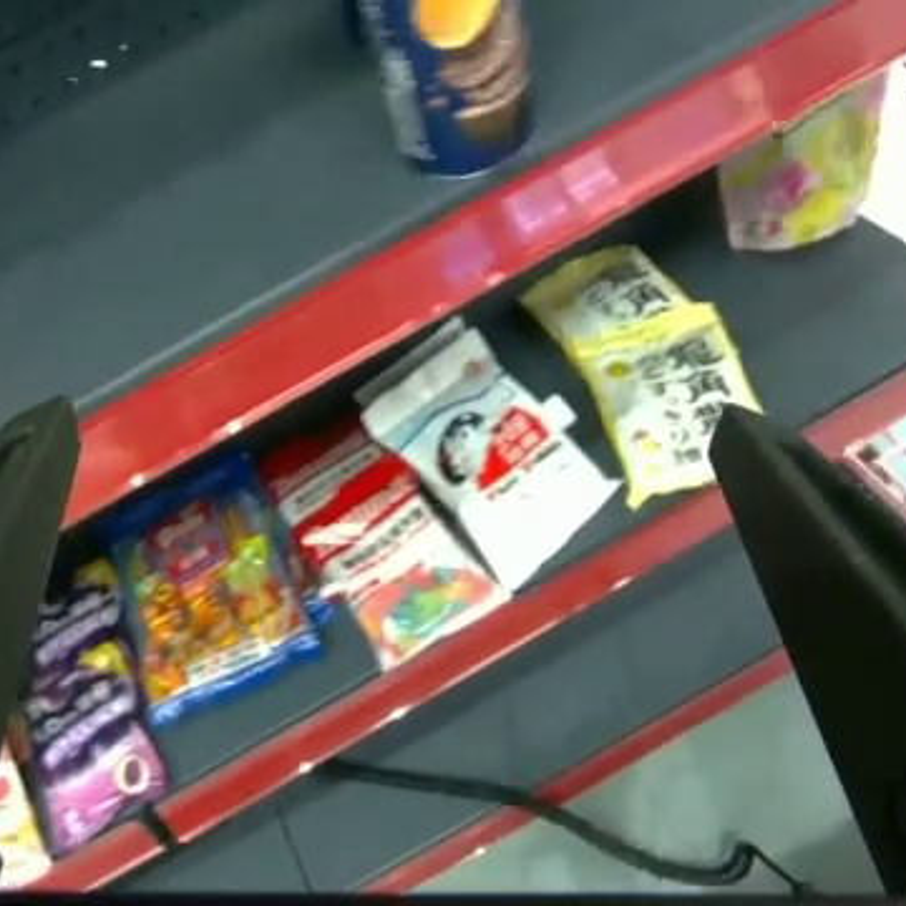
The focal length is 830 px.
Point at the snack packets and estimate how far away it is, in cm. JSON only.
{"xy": [413, 514], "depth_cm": 74.1}
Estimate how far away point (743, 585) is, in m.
1.060
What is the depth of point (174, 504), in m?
0.839
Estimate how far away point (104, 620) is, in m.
0.816
